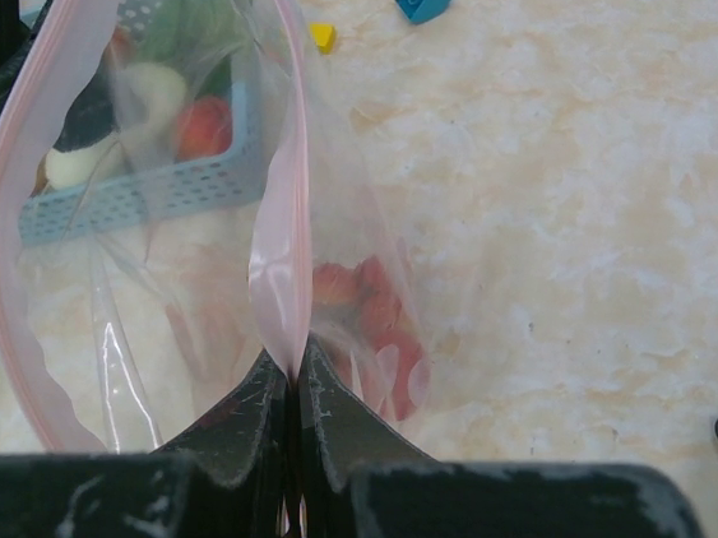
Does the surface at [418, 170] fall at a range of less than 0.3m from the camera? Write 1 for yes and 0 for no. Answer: 0
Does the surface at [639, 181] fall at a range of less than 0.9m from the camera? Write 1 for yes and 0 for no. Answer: 1
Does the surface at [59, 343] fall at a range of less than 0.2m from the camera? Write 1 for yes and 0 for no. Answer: 0
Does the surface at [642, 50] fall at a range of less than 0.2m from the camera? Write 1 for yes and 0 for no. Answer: 0
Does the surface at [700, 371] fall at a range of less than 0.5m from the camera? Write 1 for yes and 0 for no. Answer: 1
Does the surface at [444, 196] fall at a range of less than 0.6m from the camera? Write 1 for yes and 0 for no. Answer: 1
